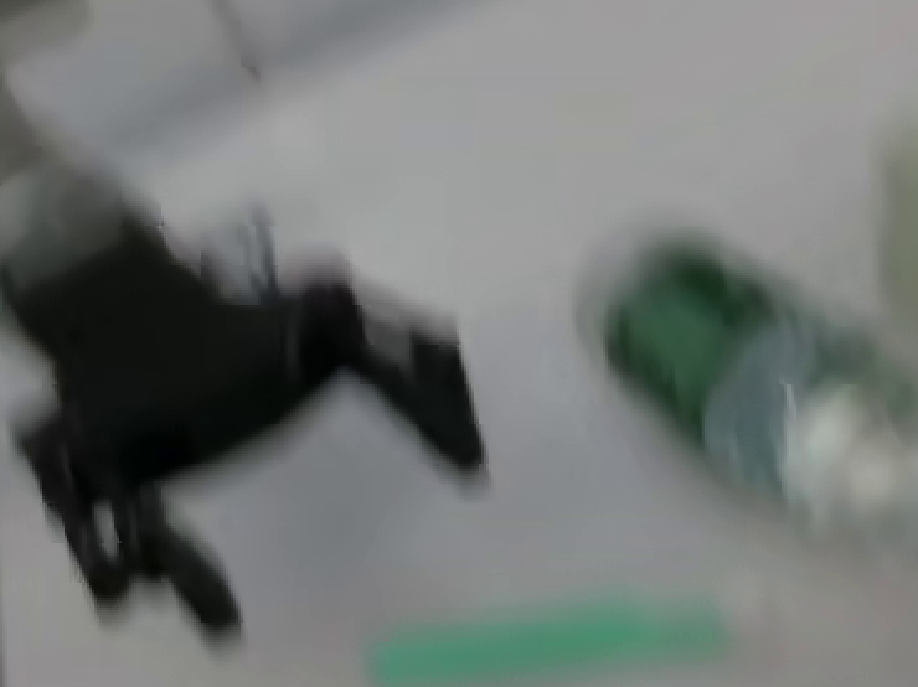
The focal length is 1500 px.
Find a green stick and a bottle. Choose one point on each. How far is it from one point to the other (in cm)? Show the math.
Green stick: pixel (547, 646), depth ≈ 47.1 cm
Bottle: pixel (795, 422), depth ≈ 46.2 cm
Gap in the image plane ≈ 10.3 cm
Depth gap = 47.1 − 46.2 = 0.9 cm
Straight-line distance = √(gap in the image plane² + depth gap²) = √(10.3² + 0.9²) = 10.3 cm
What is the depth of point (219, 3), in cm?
87.2
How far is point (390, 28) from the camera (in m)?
0.91
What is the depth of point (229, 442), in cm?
41.1
